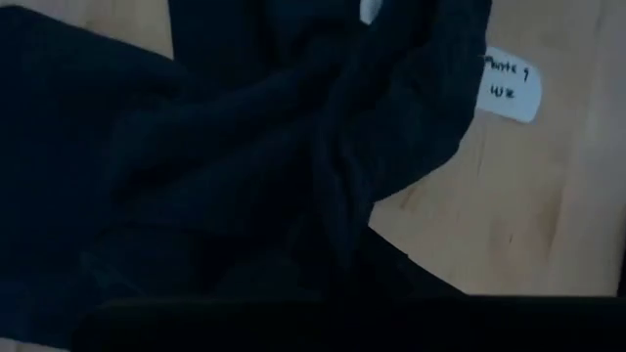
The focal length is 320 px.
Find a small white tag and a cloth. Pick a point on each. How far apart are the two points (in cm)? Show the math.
Small white tag: at (510, 93), depth ≈ 18.5 cm
Cloth: at (201, 166), depth ≈ 15.1 cm
Difference across the image ≈ 17.5 cm
Depth difference = 18.5 − 15.1 = 3.4 cm
Distance = √(difference across the image² + depth difference²) = √(17.5² + 3.4²) = 17.8 cm
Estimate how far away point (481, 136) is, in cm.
18.2
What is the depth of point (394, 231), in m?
0.174
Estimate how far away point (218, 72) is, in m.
0.155
